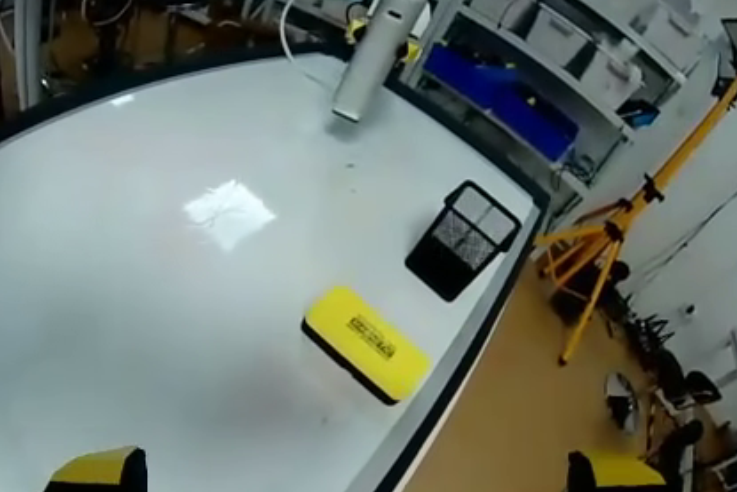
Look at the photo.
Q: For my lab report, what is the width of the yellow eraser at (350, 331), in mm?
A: approximately 54 millimetres
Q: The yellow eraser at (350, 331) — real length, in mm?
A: approximately 106 millimetres
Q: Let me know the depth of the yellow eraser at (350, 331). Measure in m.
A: approximately 0.308 metres
